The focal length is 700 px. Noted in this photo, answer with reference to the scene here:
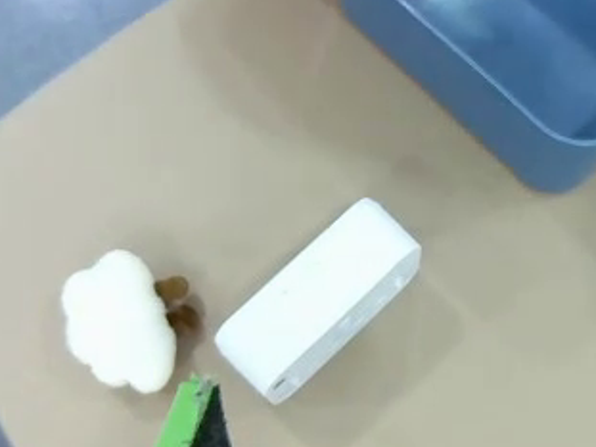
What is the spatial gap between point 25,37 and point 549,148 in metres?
1.740

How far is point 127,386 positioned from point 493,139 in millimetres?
319

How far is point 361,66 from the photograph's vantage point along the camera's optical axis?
55.3 centimetres

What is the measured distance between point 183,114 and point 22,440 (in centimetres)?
28.4

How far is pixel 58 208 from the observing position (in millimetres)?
542

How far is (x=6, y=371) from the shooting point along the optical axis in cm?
49.8

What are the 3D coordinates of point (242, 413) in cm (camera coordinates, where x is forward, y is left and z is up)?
(46.3, 4.0, -12.9)

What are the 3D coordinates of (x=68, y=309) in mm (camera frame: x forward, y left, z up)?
(468, 162, -60)

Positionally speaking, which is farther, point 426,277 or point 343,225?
point 426,277

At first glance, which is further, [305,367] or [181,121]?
[181,121]

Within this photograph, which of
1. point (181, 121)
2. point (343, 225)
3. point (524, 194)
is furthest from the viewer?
point (181, 121)

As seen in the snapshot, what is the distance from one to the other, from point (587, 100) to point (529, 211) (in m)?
0.108

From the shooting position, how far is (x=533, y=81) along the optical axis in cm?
52.0

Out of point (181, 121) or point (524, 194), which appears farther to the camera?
point (181, 121)

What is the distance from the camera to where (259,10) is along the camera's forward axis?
0.588m

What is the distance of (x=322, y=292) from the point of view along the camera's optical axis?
0.414m

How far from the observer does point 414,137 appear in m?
0.523

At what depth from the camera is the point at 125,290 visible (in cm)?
46.0

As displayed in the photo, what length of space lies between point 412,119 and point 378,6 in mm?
92

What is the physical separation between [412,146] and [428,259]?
0.091 meters

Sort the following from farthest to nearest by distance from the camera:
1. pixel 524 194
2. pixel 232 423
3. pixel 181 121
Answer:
pixel 181 121
pixel 524 194
pixel 232 423

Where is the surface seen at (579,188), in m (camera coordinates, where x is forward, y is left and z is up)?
(0.488, -0.209, 0.026)

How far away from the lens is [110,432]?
47.1 cm
